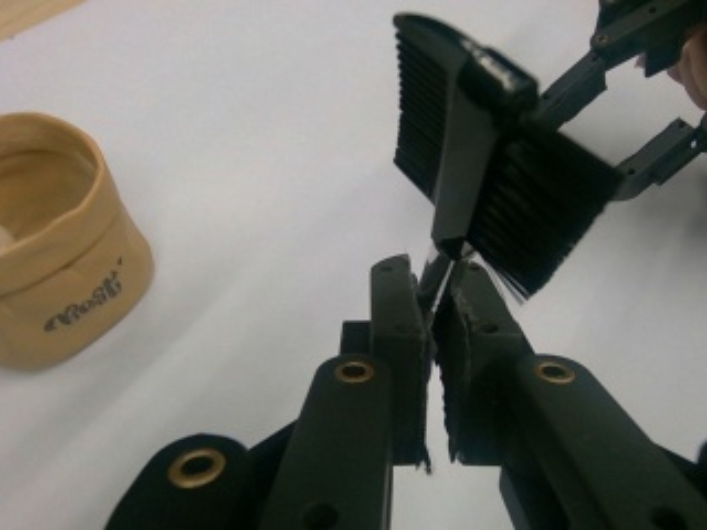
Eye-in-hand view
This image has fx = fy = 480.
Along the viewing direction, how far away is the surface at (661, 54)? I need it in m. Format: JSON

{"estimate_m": 0.243}

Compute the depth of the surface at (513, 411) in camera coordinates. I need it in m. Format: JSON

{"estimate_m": 0.069}

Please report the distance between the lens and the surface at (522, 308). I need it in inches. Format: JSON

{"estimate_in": 10.6}

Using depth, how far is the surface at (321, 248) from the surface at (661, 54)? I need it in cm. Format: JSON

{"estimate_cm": 21.1}

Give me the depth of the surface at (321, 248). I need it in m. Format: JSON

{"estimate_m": 0.276}

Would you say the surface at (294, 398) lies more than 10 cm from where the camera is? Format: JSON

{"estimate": true}

